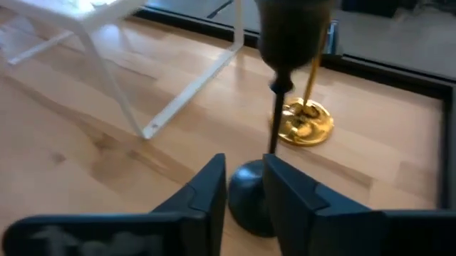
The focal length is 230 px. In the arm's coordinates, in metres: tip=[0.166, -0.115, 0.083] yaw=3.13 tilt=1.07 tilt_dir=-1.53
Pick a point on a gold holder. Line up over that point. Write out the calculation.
Gold holder: pixel (308, 121)
Going straight down, the gripper lands at: (251, 230)
Gap right in the picture ≈ 0.066 m
Gap up in the picture ≈ 0.106 m
Picture right, in the arm's axes = (cos(yaw), sin(yaw)) = (cos(3.13), sin(3.13)) = (-1.000, 0.012)
Picture up, in the arm's axes = (-sin(yaw), cos(yaw)) = (-0.012, -1.000)
Move = gap right × picture right + gap up × picture up = 0.066 × (-1.000, 0.012) + 0.106 × (-0.012, -1.000) = (-0.067, -0.105) m
New position = tip + move = (0.166, -0.115) + (-0.067, -0.105) = (0.099, -0.220) m
Length of the move = √((-0.067)² + (-0.105)²) = 0.125 m
Already lined up (within 0.02 m)? 0.125 ≥ 0.02, so no
